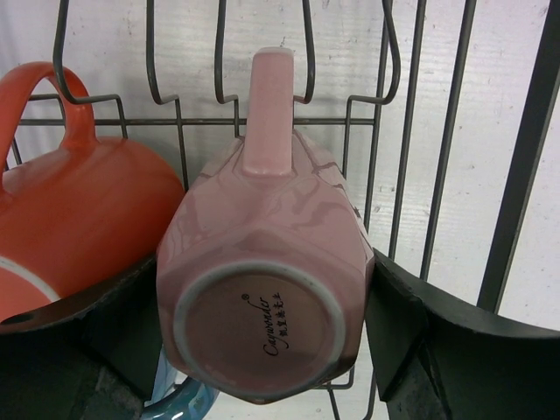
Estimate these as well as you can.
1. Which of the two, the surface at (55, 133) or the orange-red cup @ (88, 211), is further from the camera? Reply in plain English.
Looks like the surface at (55, 133).
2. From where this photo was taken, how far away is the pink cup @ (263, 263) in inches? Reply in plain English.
About 3.5 inches from the camera.
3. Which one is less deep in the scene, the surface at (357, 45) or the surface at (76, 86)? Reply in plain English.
The surface at (76, 86).
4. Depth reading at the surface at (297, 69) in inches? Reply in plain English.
The camera is 7.7 inches from the surface at (297, 69).
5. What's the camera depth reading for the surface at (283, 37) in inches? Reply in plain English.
Approximately 7.4 inches.
